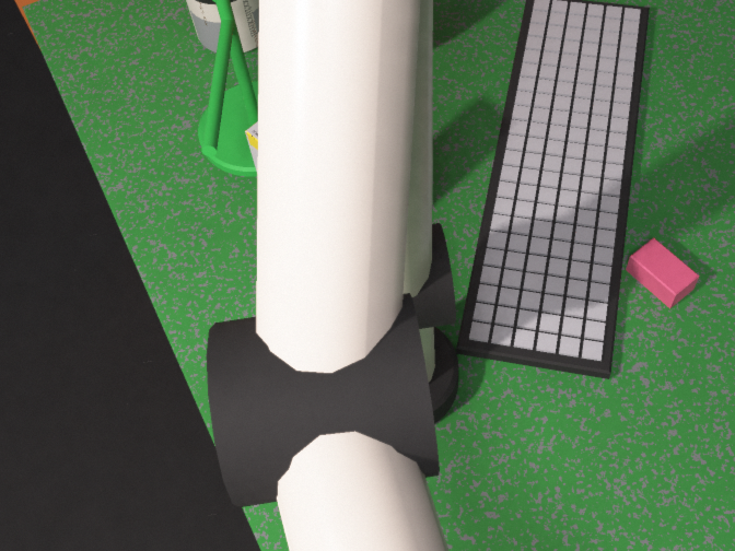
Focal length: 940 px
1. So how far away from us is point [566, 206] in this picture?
85.9 centimetres
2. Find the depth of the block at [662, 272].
80.2 centimetres
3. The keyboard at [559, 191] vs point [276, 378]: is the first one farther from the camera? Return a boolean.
True
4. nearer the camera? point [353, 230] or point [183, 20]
Point [353, 230]
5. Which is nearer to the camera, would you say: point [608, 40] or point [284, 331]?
Point [284, 331]
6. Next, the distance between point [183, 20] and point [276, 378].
79.8 centimetres
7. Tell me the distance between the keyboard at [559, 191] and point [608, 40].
19.9 centimetres
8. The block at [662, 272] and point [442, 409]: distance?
22.7 centimetres
